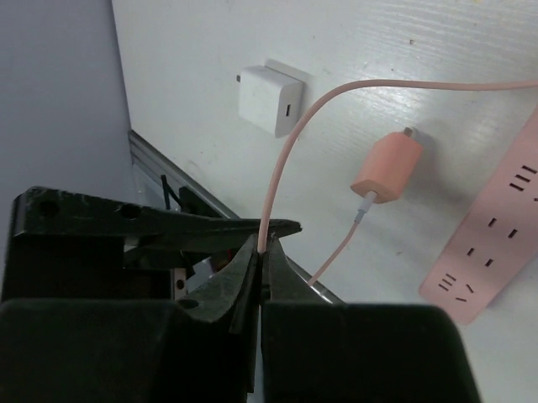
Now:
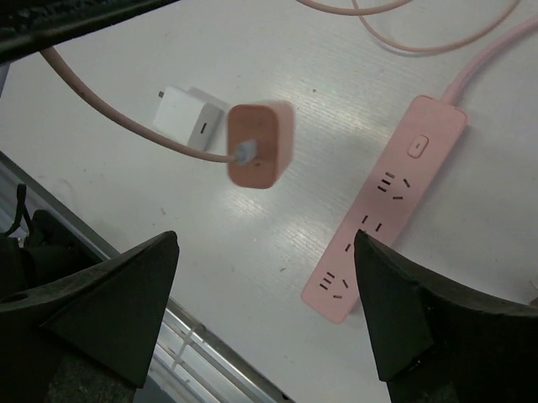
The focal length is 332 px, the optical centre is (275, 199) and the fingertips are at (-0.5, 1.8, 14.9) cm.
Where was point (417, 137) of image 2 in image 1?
out of view
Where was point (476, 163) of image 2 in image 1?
out of view
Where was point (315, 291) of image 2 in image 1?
[434, 290]
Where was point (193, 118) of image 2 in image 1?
[274, 106]
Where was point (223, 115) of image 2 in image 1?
[306, 88]
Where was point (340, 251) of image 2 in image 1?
[461, 254]
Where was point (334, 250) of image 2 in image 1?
[454, 253]
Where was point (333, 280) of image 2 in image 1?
[454, 282]
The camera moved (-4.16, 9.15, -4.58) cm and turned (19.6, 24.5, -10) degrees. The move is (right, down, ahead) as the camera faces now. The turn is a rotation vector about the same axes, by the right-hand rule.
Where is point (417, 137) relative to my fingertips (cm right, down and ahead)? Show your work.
Match in image 1: out of view, so can't triangulate
Depth ≈ 25.6 cm
Right of the camera = (x − centre x) × depth ÷ focal length = (417 − 275) × 25.6 ÷ 332 = 10.9 cm
Down from the camera = (y − centre y) × depth ÷ focal length = (137 − 199) × 25.6 ÷ 332 = -4.8 cm
From the fingertips = (right, down, depth) − fingertips = (10.9, -4.8, 25.6) − (-0.5, 1.8, 14.9) = (11.4, -6.6, 10.7) cm
Is that point where the fingertips would close? no
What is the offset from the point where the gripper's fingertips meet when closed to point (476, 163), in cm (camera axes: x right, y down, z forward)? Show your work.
Match in image 1: out of view, so can't triangulate
Depth ≈ 26.5 cm
Right of the camera ≈ 16.2 cm
Down from the camera ≈ -3.0 cm
From the fingertips = (right, down, depth) − fingertips = (16.2, -3.0, 26.5) − (-0.5, 1.8, 14.9) = (16.7, -4.8, 11.6) cm
Is that point where the fingertips would close? no
